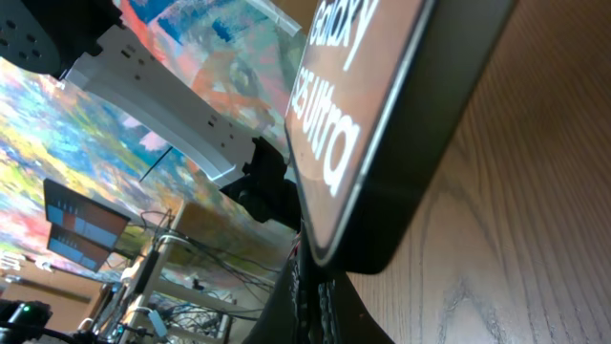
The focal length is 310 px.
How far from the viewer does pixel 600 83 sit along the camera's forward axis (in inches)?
9.89

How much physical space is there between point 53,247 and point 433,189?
2.600 metres

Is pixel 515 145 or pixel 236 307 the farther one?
pixel 236 307

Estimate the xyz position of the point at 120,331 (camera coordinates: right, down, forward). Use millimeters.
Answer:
(-686, 606, 1156)

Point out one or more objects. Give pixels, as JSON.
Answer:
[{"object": "phone", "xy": [382, 125]}]

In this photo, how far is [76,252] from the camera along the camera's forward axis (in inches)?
81.00

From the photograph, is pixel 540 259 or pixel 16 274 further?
pixel 16 274

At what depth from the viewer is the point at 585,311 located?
0.636ft

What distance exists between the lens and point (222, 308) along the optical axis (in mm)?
1537

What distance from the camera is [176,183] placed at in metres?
1.514

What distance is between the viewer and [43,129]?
1339 mm

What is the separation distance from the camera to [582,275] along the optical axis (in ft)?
0.666

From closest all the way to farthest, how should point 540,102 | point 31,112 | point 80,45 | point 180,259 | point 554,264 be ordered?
point 554,264
point 80,45
point 540,102
point 31,112
point 180,259

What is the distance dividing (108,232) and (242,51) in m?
1.197

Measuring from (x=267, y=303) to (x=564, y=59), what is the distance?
14.13 inches

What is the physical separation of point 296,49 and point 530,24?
0.655 m

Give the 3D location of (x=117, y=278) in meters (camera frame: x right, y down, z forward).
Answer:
(-1.560, 0.912, 2.593)

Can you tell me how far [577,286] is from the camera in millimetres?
203
